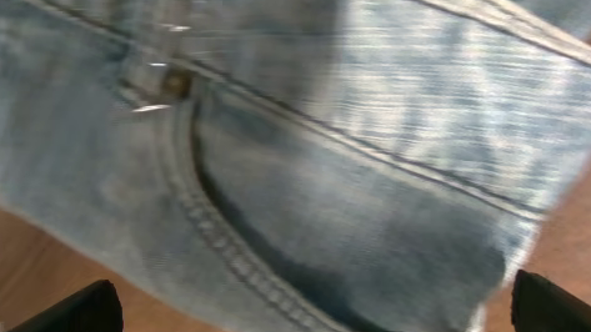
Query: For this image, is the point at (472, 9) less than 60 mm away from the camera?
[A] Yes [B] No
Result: B
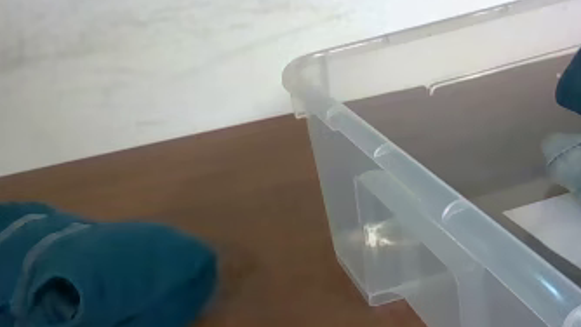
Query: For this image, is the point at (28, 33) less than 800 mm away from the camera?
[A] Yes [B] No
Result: A
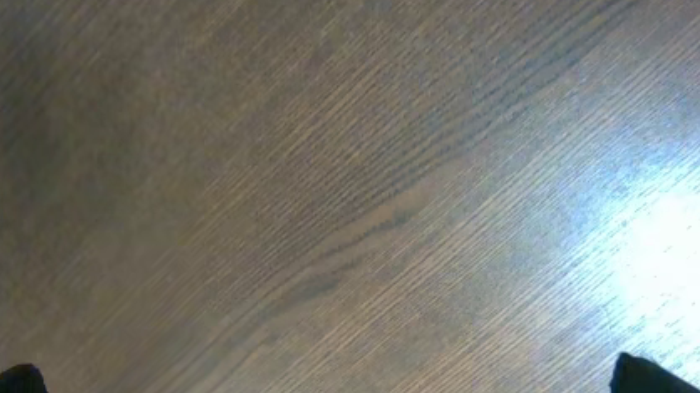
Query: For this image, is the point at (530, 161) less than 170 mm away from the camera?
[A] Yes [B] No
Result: B
